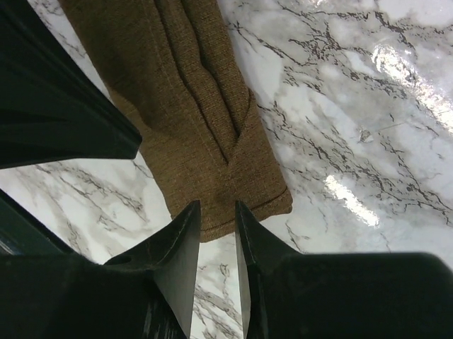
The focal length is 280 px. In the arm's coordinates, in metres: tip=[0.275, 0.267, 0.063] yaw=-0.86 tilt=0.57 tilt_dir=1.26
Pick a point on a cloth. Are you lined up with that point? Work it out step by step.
Cloth: pixel (161, 54)
Going straight down, the gripper lands at: (230, 189)
Offset right in the image ≈ -0.037 m
Offset up in the image ≈ 0.077 m
Image right, in the arm's axes = (cos(yaw), sin(yaw)) = (cos(-0.86), sin(-0.86)) = (0.652, -0.758)
Image up, in the arm's axes = (-sin(yaw), cos(yaw)) = (0.758, 0.652)
Move = offset right · image right + offset up · image up = -0.037 · (0.652, -0.758) + 0.077 · (0.758, 0.652) = (0.034, 0.078) m
Target = tip + move = (0.275, 0.267) + (0.034, 0.078) = (0.309, 0.345) m
Length of the move = √(0.034² + 0.078²) = 0.085 m
Lined up (within 0.02 m)? 0.085 ≥ 0.02, so no
